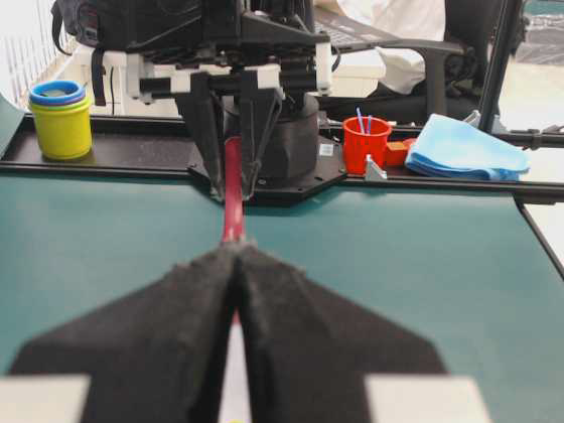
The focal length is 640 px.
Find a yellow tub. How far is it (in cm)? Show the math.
Position in the image: (61, 125)
Endpoints: (58, 79), (62, 160)
Size in pixels = √((62 − 58)² + (160 − 79)²) = 81 px
Actual size ≈ 10.9 cm
Depth = focal length × actual size / size in pixels = 640 × 10.9 / 81 = 86.1 cm
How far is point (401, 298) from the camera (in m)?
0.598
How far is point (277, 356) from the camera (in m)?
0.067
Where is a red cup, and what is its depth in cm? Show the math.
Position in the image: (368, 144)
Endpoints: (342, 146), (386, 146)
Size in pixels = 386 − 342 = 44 px
Actual size ≈ 5.4 cm
Depth = focal length × actual size / size in pixels = 640 × 5.4 / 44 = 78.5 cm
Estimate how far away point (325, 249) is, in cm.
66.8
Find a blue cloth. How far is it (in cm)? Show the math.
Position in the image: (463, 148)
Endpoints: (415, 140), (529, 171)
Size in pixels = √((529 − 415)² + (171 − 140)²) = 118 px
Actual size ≈ 14.8 cm
Depth = focal length × actual size / size in pixels = 640 × 14.8 / 118 = 80.3 cm
